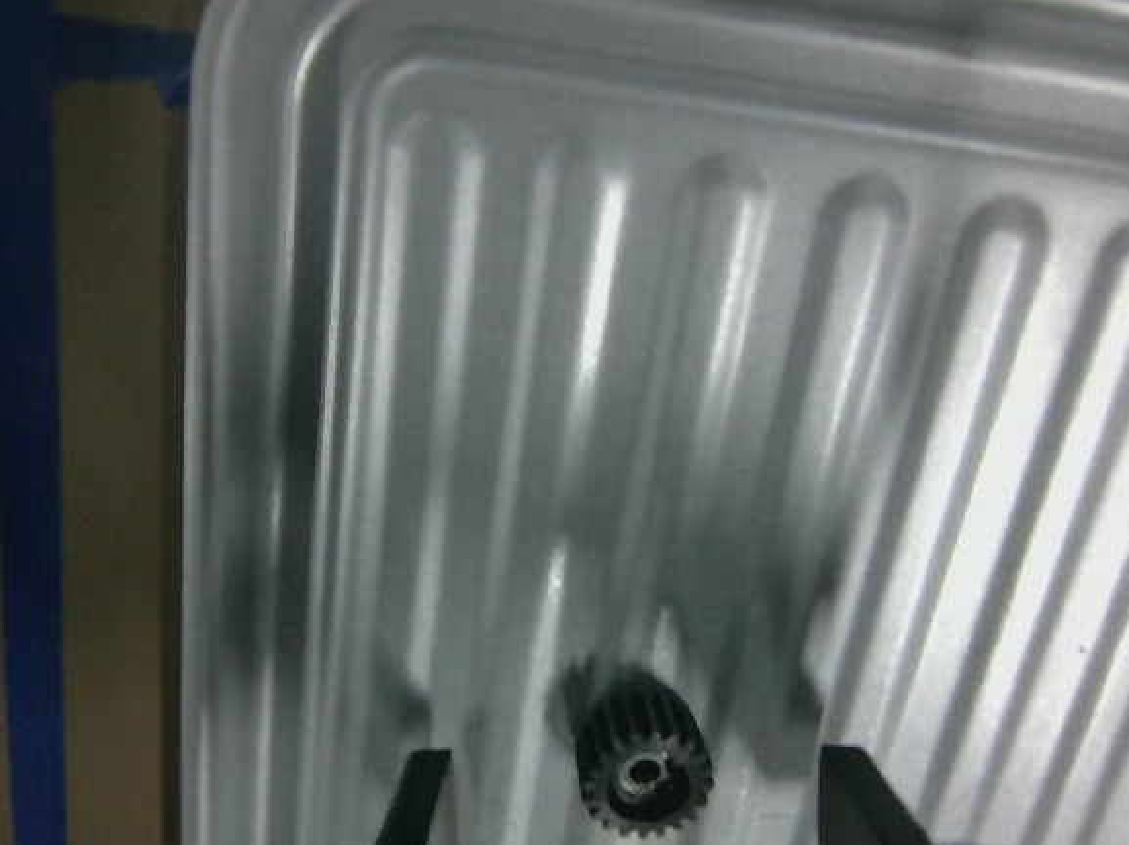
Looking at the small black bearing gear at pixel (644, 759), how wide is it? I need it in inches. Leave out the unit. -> 0.8
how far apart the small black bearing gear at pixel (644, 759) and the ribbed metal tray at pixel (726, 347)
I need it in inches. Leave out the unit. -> 2.6
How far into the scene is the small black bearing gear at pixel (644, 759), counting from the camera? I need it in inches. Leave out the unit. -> 5.8
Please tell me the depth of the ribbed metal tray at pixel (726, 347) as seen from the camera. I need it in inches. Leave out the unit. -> 5.2
